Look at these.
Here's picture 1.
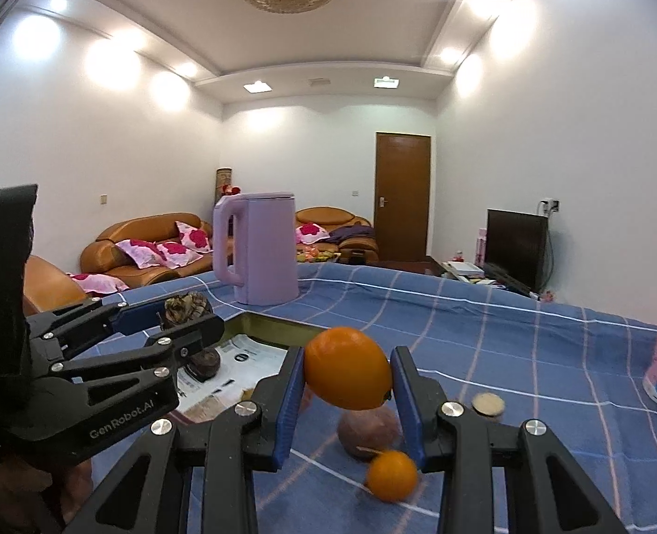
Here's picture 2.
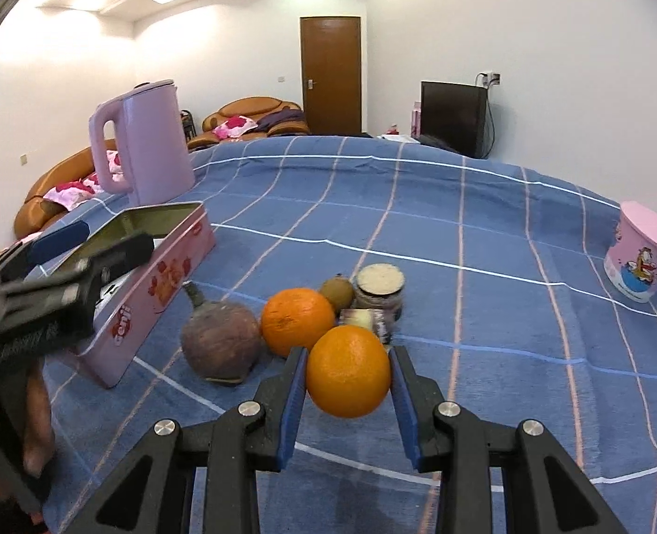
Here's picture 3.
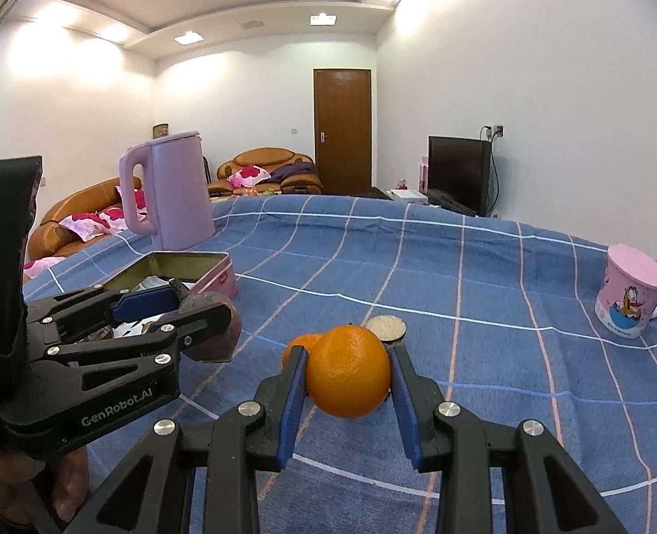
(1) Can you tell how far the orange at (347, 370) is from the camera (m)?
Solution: 0.10
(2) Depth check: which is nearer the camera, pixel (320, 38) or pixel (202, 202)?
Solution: pixel (202, 202)
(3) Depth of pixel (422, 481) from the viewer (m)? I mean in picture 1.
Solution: 0.17
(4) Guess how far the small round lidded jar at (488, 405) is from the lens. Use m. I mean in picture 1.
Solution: 0.21
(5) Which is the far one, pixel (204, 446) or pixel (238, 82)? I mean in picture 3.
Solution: pixel (238, 82)
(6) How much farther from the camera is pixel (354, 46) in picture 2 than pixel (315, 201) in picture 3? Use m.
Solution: 2.86
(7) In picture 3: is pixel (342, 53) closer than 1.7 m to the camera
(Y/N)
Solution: N.
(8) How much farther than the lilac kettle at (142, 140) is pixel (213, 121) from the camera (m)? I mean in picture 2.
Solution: 2.92
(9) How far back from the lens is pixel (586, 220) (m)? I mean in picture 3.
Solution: 0.80
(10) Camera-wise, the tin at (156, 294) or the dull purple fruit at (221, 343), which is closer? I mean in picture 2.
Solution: dull purple fruit
